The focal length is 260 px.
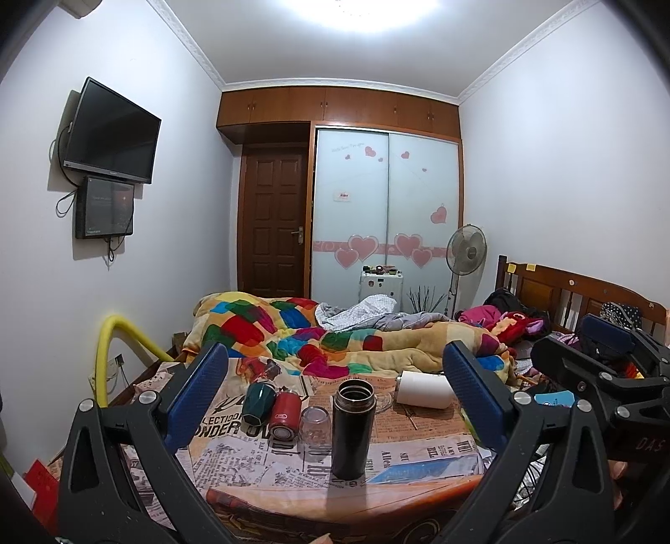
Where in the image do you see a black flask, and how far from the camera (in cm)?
(351, 429), 31.6 cm

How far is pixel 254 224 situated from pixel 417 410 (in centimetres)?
283.4

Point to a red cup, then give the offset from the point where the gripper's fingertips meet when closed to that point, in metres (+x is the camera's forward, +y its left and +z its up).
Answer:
(284, 416), offset (0.313, 0.102, -0.256)

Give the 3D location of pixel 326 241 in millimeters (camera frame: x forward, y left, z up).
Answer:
(2416, 87, 270)

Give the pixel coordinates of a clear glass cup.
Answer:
[314, 427]

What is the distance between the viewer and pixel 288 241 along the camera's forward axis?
298.9 centimetres

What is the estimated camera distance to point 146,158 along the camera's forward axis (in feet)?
3.664

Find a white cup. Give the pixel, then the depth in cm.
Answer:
(424,388), 52.1 cm

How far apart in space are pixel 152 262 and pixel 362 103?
2.325 m

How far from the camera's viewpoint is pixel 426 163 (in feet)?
7.556

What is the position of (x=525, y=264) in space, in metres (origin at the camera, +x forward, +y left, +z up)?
(1.359, -1.250, 0.038)

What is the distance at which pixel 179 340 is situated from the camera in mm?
1686

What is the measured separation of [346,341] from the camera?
3.485ft

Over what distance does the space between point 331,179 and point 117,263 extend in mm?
1917

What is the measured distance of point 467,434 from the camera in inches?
16.78

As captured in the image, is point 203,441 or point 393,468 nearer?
point 393,468

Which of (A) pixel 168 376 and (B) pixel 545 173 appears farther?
(B) pixel 545 173

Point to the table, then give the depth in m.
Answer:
[419, 452], 0.400 m

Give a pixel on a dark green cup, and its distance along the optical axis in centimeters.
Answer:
[257, 402], 48.3 centimeters

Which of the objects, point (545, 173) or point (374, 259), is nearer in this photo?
point (545, 173)

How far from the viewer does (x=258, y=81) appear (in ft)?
6.719

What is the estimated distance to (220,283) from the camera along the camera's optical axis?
2.713m

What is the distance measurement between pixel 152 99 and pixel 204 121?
85.8cm
